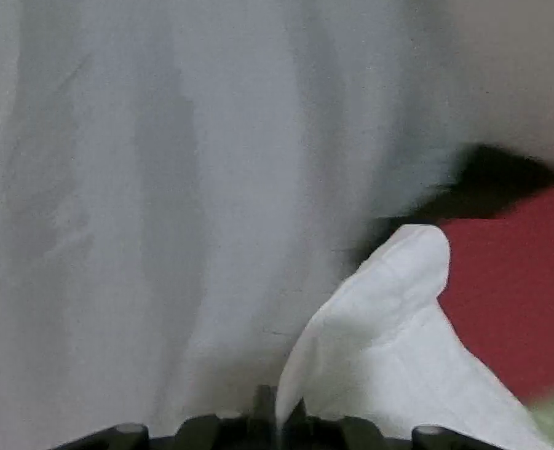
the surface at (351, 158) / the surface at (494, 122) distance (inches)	7.0
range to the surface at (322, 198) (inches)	16.7
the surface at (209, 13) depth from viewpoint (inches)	12.8
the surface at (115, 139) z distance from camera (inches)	12.0
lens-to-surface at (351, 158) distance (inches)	17.5
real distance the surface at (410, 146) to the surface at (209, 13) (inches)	11.1
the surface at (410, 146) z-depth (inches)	20.0
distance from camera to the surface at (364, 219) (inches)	19.0
